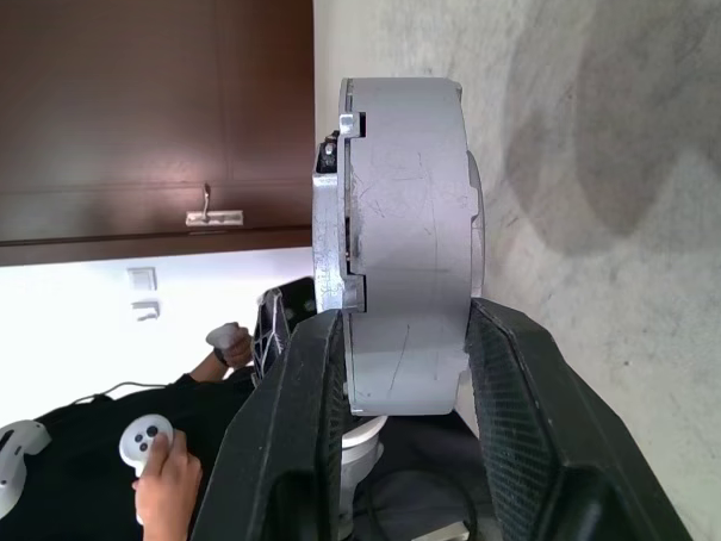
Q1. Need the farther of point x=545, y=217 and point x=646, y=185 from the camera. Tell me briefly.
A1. Seen from the camera, of point x=545, y=217 and point x=646, y=185 the further one is point x=545, y=217.

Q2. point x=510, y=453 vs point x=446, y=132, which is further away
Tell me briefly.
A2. Measured from the camera, the farther of point x=510, y=453 and point x=446, y=132 is point x=446, y=132.

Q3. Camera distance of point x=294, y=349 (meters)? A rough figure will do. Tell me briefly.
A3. The estimated depth of point x=294, y=349 from the camera is 0.08 metres.

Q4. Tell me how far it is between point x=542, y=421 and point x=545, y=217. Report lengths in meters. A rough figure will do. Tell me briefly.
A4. The straight-line distance between point x=542, y=421 and point x=545, y=217 is 0.15 metres.

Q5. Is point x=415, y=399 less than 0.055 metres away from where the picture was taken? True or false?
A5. false

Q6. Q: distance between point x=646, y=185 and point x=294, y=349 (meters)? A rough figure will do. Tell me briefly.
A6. The distance from point x=646, y=185 to point x=294, y=349 is 0.12 metres.

